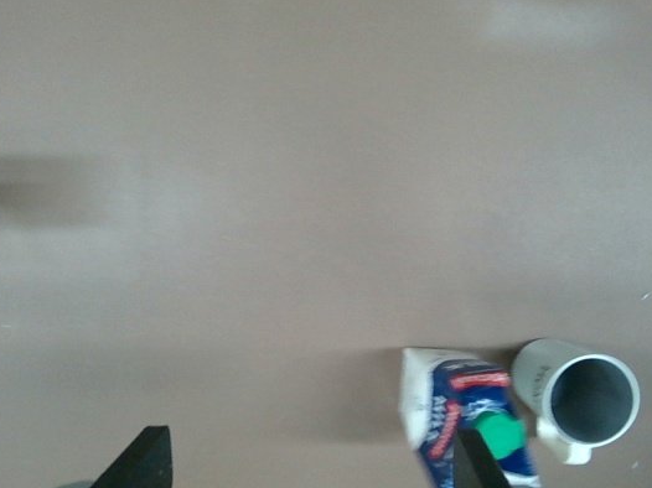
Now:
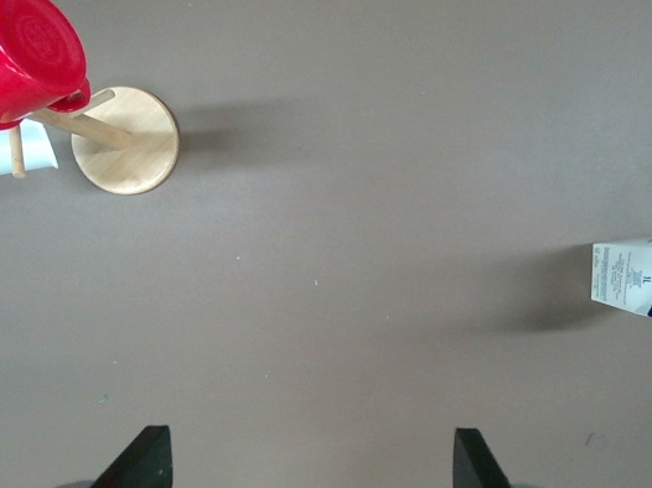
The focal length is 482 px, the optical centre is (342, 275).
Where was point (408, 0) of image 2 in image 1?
[216, 63]
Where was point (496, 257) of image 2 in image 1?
[295, 352]
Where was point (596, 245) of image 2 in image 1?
[406, 351]
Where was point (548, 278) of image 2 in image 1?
[353, 381]
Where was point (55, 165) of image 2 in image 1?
out of view
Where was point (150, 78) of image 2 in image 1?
out of view
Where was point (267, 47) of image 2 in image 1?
[60, 99]
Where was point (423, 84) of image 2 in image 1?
[226, 155]
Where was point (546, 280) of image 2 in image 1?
[350, 384]
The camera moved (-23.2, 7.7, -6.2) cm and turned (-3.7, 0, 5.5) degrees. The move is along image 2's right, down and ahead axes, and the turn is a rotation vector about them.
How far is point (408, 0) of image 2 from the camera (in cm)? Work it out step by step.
Same point in image 1: (216, 63)
Lens distortion: small
Without the rotation = (216, 63) rotated by (3.7, 0, -5.5) degrees = (190, 38)
Shift in x = 190 - 408 = -218 px
Pixels from centre = 190 - 342 = -152 px
Depth = (focal length * move right - pixels from centre * move ahead) / shift = (482 * (-23.2) - (-152) * (-6.2)) / (-218) = (-11182.4 - 942.4) / (-218) = -12124.8 / (-218) = 55.6 cm
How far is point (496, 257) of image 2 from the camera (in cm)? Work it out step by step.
Same point in image 1: (295, 352)
Lens distortion: small
Without the rotation = (295, 352) rotated by (3.7, 0, -5.5) degrees = (301, 325)
Shift in x = 301 - 496 = -195 px
Pixels from centre = 301 - 342 = -41 px
Depth = (focal length * move right - pixels from centre * move ahead) / shift = (482 * (-23.2) - (-41) * (-6.2)) / (-195) = (-11182.4 - 254.2) / (-195) = -11436.6 / (-195) = 58.6 cm
